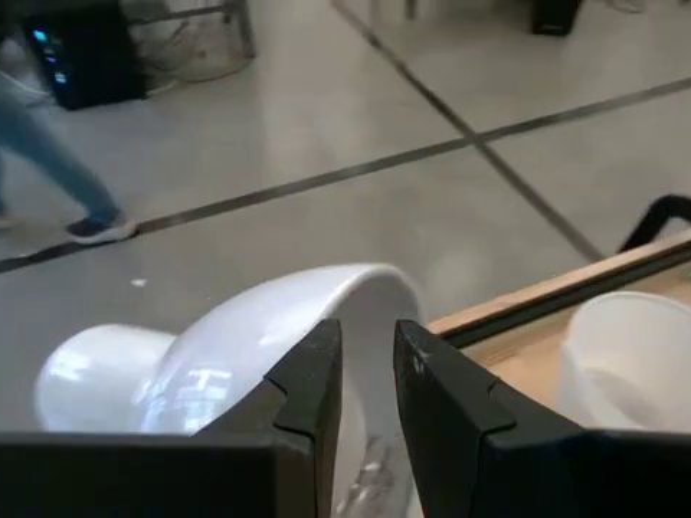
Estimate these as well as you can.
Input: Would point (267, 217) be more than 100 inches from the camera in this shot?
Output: No
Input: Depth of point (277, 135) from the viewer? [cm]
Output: 240.5 centimetres from the camera.
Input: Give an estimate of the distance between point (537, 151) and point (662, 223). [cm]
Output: That's roughly 176.4 centimetres.
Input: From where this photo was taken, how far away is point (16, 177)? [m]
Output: It's roughly 2.174 metres from the lens.
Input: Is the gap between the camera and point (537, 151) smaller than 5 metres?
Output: Yes
